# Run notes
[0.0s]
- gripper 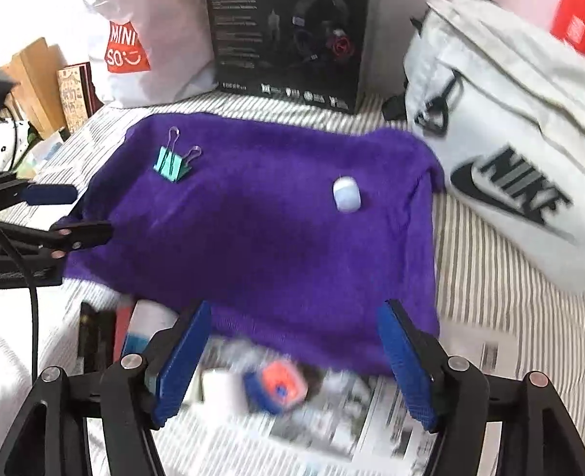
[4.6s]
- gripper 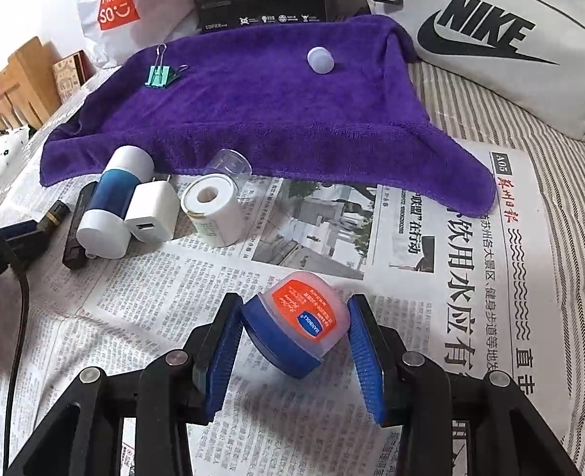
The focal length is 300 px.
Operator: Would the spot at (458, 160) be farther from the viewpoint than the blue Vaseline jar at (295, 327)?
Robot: Yes
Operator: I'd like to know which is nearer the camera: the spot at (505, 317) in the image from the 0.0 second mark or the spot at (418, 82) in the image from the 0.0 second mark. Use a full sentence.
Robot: Looking at the spot at (505, 317) in the image from the 0.0 second mark and the spot at (418, 82) in the image from the 0.0 second mark, the camera sits closer to the spot at (505, 317) in the image from the 0.0 second mark.
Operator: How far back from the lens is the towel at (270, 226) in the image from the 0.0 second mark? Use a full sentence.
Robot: The range from the camera to the towel at (270, 226) in the image from the 0.0 second mark is 10.5 in.
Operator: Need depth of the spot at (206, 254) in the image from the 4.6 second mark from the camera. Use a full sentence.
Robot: The spot at (206, 254) in the image from the 4.6 second mark sits 6.6 in from the camera.
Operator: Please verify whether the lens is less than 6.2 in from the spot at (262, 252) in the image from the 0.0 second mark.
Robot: No
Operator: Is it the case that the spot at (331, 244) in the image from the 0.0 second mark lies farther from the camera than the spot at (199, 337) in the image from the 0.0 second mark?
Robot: Yes
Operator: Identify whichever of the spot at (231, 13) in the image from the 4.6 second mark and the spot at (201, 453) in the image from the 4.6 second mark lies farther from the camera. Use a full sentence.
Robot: Of the spot at (231, 13) in the image from the 4.6 second mark and the spot at (201, 453) in the image from the 4.6 second mark, the more remote from the camera is the spot at (231, 13) in the image from the 4.6 second mark.
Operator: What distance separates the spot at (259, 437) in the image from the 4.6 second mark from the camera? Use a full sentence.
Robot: The spot at (259, 437) in the image from the 4.6 second mark appears at a camera distance of 4.2 in.
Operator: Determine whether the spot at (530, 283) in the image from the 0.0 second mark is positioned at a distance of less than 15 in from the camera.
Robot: Yes
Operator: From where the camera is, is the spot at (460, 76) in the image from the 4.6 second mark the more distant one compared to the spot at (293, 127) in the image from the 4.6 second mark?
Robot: Yes
